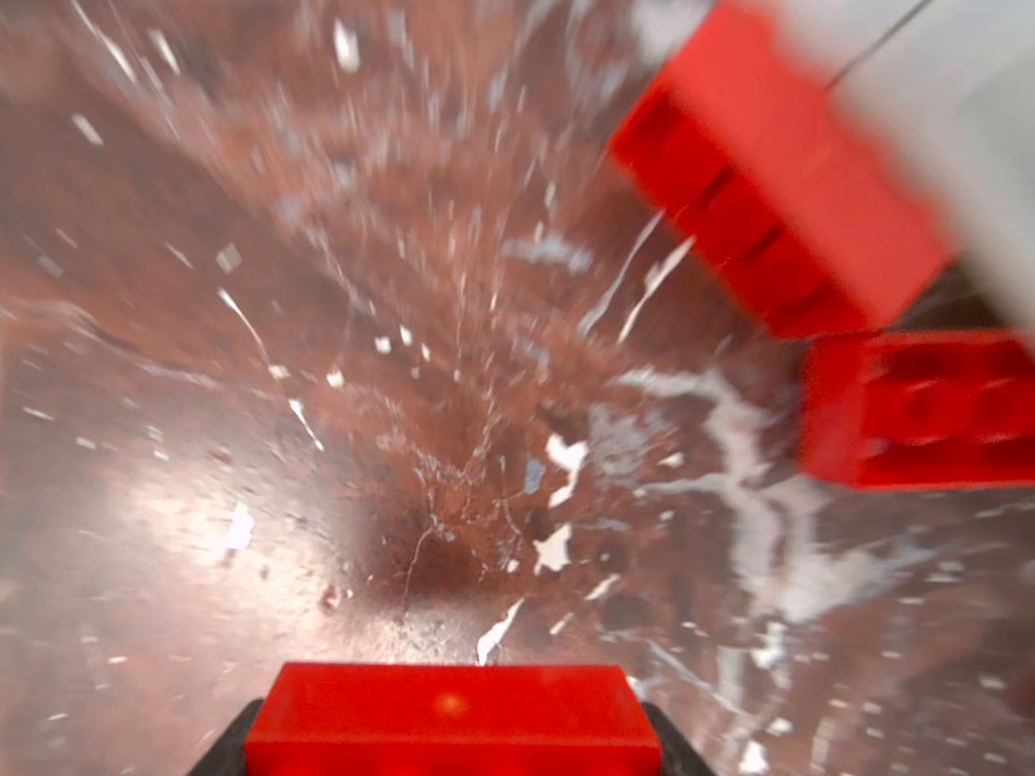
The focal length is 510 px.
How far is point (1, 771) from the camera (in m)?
0.140
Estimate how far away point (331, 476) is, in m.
0.132
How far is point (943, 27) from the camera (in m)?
0.084
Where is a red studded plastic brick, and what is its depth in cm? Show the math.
Pixel: (420, 774)
Edges: (247, 772), (659, 772)
Apparent size = 659 − 247 = 412 px
Actual size ≈ 6.2 cm
Distance from the camera = focal length × actual size ÷ apparent size = 510 × 6.2 ÷ 412 = 7.7 cm
